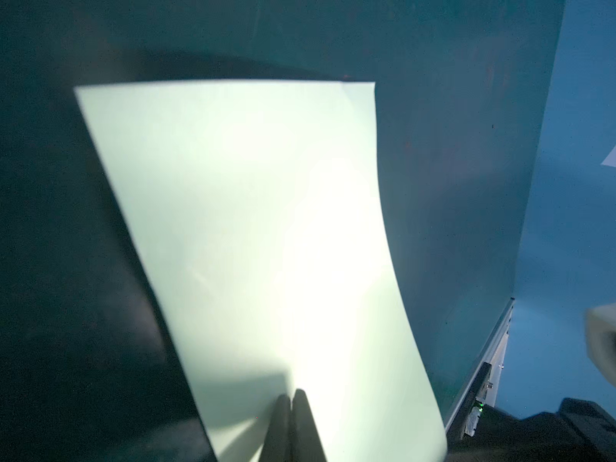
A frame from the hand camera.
lens-to-point (330, 197) distance: 3.7 inches.
measured depth of point (119, 360): 2.1 inches.
point (457, 23) depth beyond point (366, 199): 1.5 inches.
point (119, 360) distance from point (403, 58): 5.5 inches.
farther of point (403, 58) and point (421, 215): Point (421, 215).
point (543, 247) depth value: 18.9 inches.
